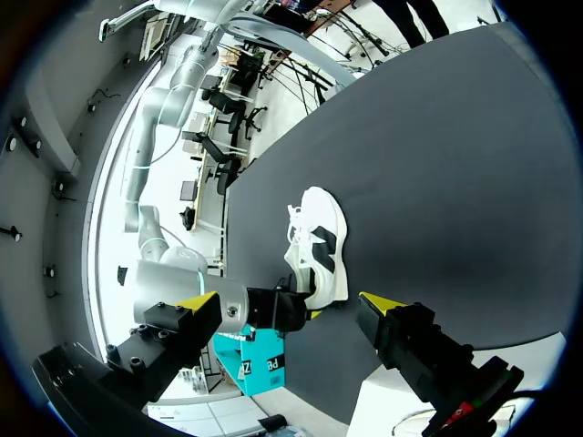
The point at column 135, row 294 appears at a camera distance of eighteen centimetres.
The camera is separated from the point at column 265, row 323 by twenty-nine centimetres.
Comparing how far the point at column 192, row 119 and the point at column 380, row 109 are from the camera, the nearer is the point at column 380, row 109.
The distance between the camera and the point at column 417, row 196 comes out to thirty centimetres.
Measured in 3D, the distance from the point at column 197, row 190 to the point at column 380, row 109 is three hundred seven centimetres.
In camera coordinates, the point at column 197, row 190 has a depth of two hundred eighty-eight centimetres.
